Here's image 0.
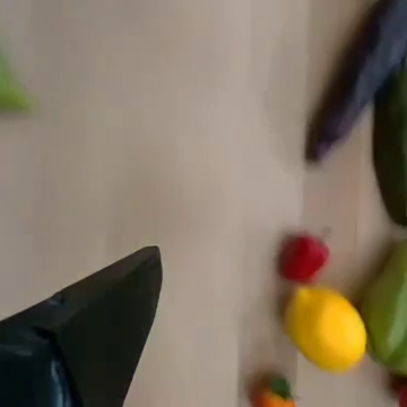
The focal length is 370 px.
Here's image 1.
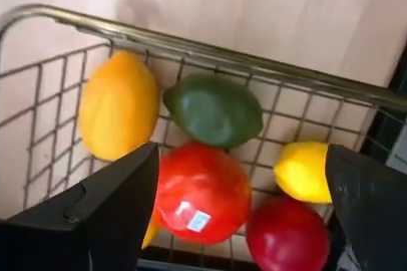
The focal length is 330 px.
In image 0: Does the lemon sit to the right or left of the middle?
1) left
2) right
2
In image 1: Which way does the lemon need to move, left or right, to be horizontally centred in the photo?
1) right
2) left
2
